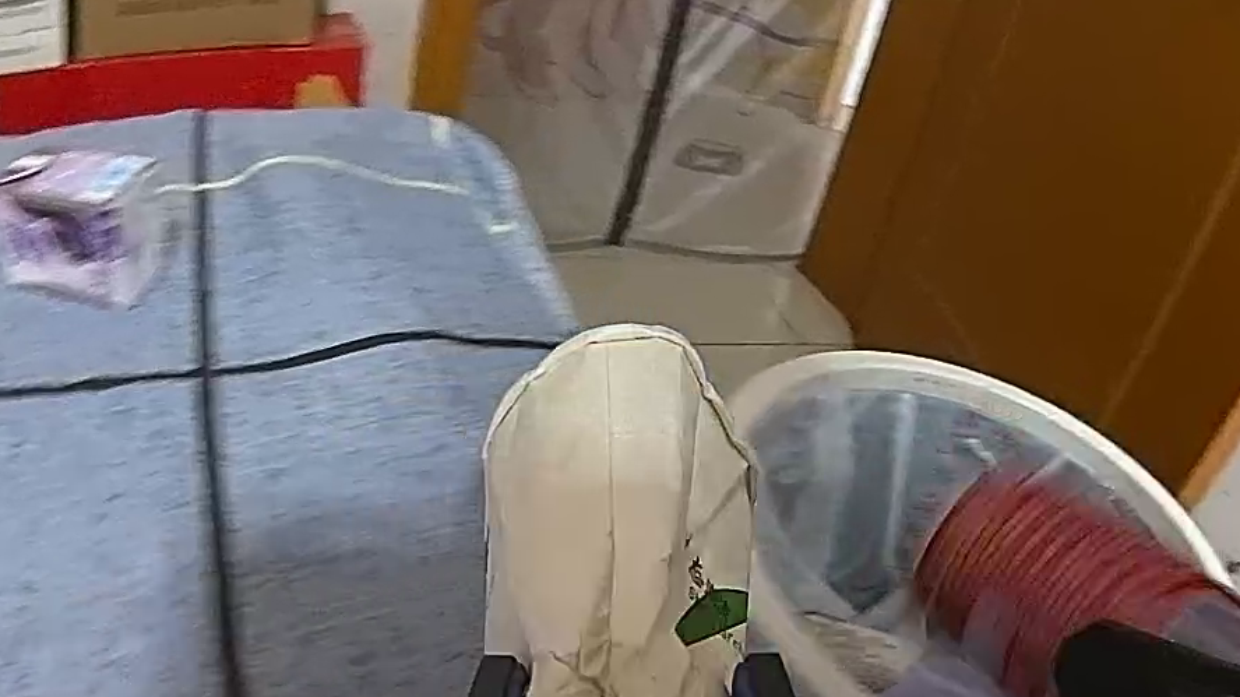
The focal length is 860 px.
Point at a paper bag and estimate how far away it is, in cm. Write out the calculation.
Pixel: (617, 470)
Edges: (489, 604), (744, 604)
Size in pixels = 744 - 489 = 255 px
Real size: about 3.8 cm
Distance = focal length * real size / size in pixels = 860 * 3.8 / 255 = 12.8 cm
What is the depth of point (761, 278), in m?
1.63
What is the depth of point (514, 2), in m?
1.18
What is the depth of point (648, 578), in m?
0.12
